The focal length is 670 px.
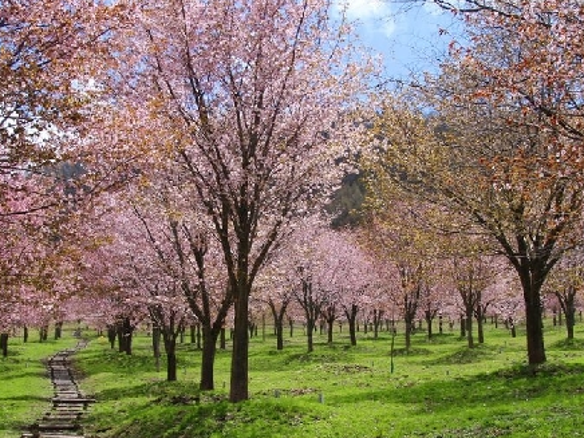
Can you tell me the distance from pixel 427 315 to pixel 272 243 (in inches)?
1557

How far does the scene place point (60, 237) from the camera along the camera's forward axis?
44.7 feet

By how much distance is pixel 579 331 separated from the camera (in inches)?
2271

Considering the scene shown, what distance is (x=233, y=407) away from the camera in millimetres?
18723

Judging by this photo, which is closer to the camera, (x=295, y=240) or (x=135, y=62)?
(x=135, y=62)

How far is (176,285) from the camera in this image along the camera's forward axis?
27083 millimetres

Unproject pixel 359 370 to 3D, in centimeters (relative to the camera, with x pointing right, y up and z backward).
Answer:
(331, -744, -3282)

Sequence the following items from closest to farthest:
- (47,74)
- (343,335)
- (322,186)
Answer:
(47,74), (322,186), (343,335)

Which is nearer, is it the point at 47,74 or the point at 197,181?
the point at 47,74

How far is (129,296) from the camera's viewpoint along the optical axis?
104 ft

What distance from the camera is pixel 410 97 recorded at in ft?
85.9

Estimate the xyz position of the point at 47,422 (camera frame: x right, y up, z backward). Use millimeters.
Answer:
(-8103, -6743, -21706)

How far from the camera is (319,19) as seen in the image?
844 inches

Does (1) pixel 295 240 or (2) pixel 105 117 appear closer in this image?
(2) pixel 105 117

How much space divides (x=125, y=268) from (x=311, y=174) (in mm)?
13369

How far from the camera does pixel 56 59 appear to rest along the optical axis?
1228 centimetres

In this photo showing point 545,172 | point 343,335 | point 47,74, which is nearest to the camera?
point 545,172

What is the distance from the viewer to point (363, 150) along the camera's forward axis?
75.7 ft

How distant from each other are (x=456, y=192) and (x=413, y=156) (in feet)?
7.85

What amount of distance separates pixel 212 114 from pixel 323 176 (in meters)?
4.19

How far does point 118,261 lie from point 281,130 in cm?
1437

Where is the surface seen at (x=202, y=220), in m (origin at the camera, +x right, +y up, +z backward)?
(-3.02, -0.05, -22.67)

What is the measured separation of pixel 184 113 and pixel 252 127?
2.10 metres
